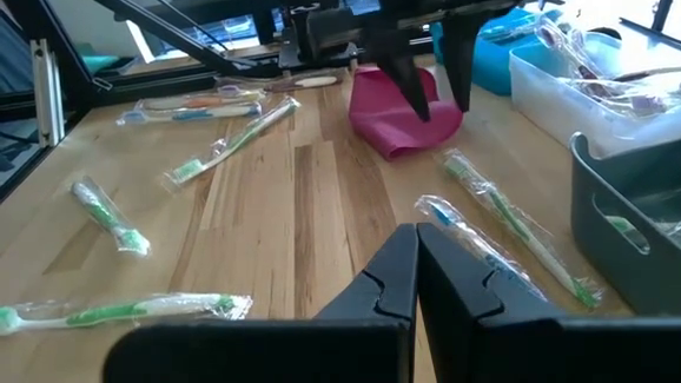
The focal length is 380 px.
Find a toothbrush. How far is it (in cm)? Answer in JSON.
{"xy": [432, 205], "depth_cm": 32.0}
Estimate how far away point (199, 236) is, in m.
0.334
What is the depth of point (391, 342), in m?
0.034
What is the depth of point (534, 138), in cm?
41.1
